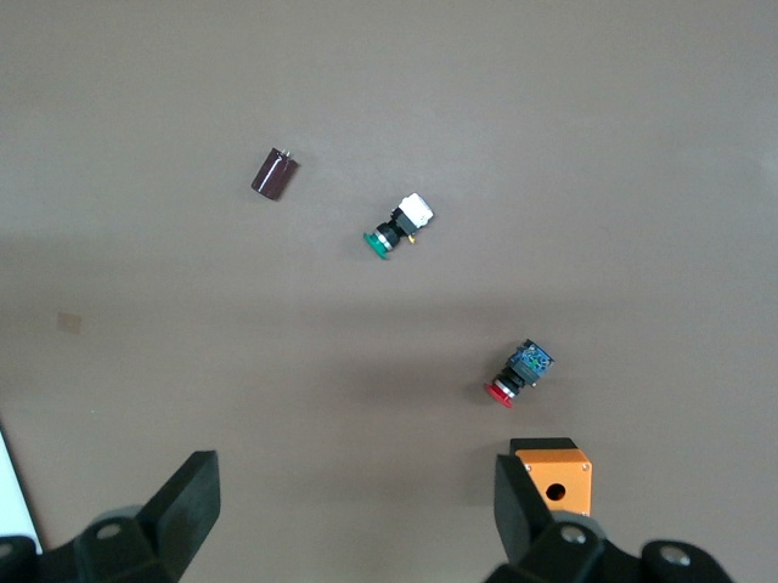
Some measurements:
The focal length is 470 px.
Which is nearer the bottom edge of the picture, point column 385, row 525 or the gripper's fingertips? point column 385, row 525
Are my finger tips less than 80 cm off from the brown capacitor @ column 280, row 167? yep
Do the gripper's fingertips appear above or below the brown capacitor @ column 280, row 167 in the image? below
